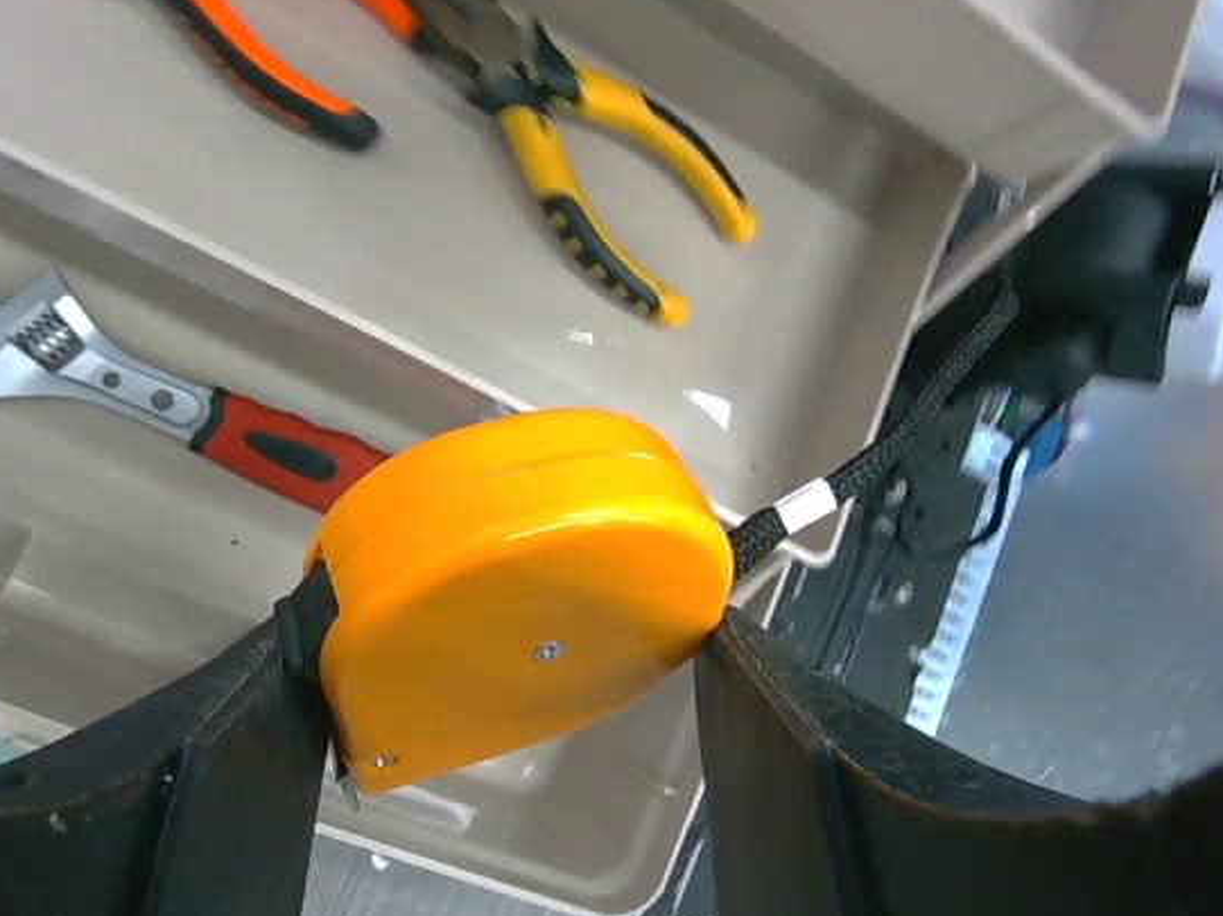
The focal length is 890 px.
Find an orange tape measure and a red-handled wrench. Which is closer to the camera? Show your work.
Orange tape measure: pixel (521, 582), depth ~ 10.4 cm
Red-handled wrench: pixel (136, 390), depth ~ 35.7 cm
Comparison: 10.4 < 35.7
Closer: orange tape measure
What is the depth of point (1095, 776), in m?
0.503
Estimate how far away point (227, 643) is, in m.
0.375
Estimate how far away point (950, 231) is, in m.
0.287
